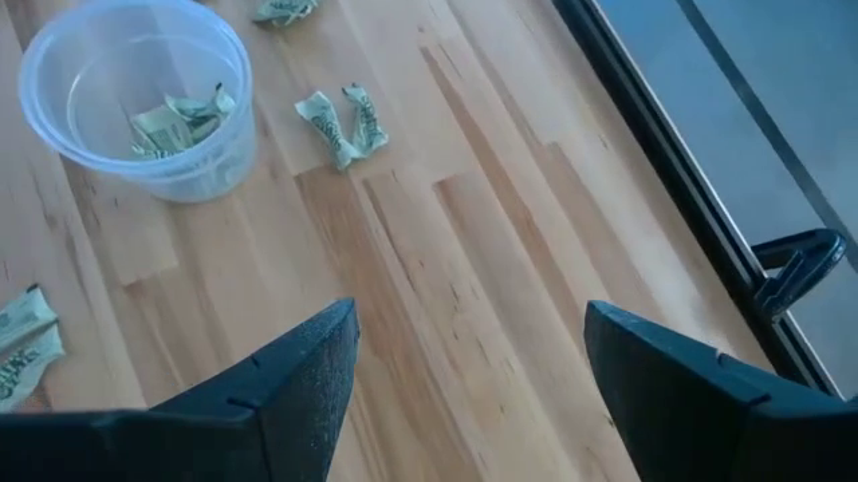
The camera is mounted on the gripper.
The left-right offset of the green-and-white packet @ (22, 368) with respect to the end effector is 0.249m left.
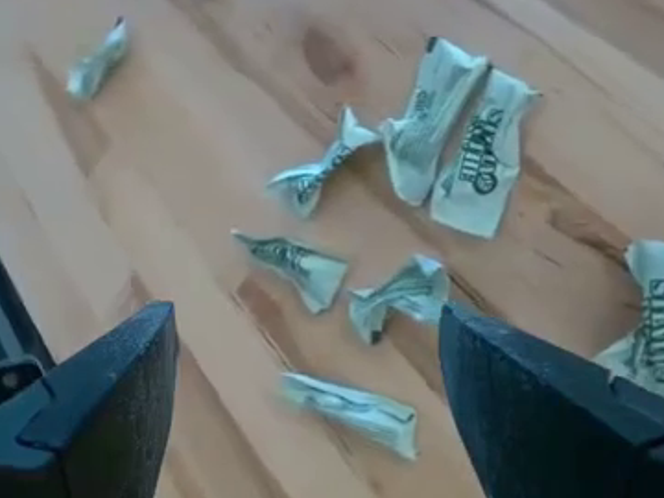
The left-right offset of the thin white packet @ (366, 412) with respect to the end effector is 0.032m right.
